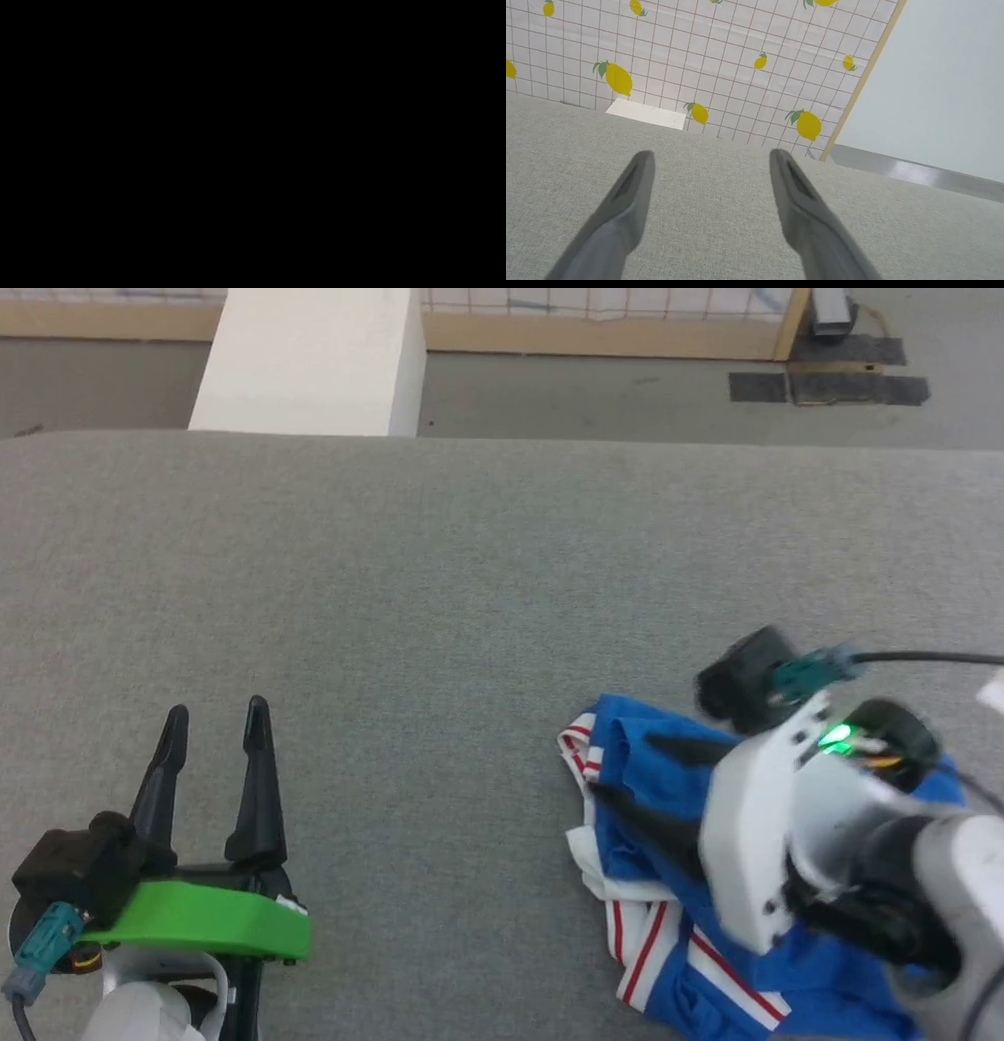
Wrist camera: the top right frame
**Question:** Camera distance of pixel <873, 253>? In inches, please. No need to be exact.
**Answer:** About 12 in.

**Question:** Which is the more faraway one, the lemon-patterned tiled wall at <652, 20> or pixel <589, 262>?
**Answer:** The lemon-patterned tiled wall at <652, 20> is further away.

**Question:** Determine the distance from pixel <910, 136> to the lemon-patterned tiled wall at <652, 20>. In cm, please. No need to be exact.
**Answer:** Around 103 cm.

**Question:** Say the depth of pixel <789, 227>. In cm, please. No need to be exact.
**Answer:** Roughly 9 cm from the viewpoint.

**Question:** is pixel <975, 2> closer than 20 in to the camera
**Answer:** Nope.

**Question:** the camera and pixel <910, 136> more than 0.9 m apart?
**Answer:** Yep.

